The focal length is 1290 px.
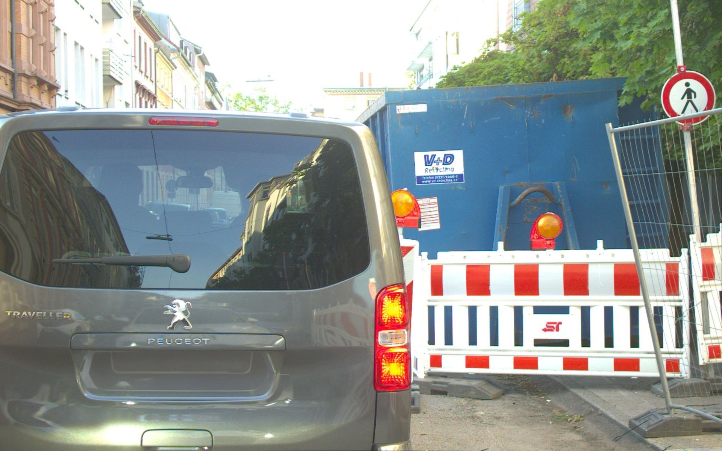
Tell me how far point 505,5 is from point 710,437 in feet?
169

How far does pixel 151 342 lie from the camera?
4.69 m

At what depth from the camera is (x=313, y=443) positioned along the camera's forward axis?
475 centimetres

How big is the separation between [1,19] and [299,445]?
27909 millimetres

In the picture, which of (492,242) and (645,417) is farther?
(492,242)

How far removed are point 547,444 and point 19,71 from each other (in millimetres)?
26537

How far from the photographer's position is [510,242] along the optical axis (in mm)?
11404

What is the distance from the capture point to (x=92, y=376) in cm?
468

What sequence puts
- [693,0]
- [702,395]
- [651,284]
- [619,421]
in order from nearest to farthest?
1. [702,395]
2. [619,421]
3. [651,284]
4. [693,0]

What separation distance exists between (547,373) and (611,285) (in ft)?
2.82

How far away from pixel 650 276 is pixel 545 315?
2.03m

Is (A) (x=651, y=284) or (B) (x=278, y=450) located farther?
(A) (x=651, y=284)

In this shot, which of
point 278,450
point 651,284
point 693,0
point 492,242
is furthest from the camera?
point 492,242

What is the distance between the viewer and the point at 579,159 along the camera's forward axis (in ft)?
38.7

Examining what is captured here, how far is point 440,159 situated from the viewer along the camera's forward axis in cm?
1172

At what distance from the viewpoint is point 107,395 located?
4.57 metres

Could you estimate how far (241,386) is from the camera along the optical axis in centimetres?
473

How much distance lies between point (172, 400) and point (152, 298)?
0.38 metres

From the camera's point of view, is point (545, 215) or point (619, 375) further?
point (545, 215)

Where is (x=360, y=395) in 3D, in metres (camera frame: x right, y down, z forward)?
(0.01, 0.65, 4.82)

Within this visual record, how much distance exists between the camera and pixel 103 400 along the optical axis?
4.71 meters

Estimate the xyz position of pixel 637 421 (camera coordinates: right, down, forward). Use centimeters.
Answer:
(194, 139, 894)

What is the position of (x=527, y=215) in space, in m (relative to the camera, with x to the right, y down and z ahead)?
(1.54, -0.05, 11.74)
